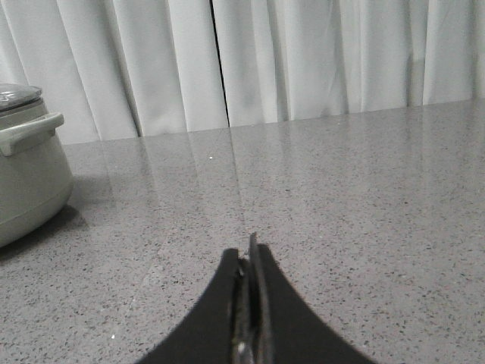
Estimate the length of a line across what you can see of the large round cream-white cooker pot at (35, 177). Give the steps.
Real size ≈ 15.6 cm
Edges: (36, 87), (36, 227)
Apparent size = 227 - 87 = 140 px
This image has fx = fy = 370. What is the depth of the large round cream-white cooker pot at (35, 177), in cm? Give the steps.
Depth = focal length * real size / apparent size = 370 * 15.6 / 140 = 41.2 cm
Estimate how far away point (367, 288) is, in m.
0.261
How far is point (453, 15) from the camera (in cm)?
65.9
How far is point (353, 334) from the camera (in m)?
0.226
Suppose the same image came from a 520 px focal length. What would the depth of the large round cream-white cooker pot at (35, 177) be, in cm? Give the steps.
Depth = focal length * real size / apparent size = 520 * 15.6 / 140 = 57.9 cm
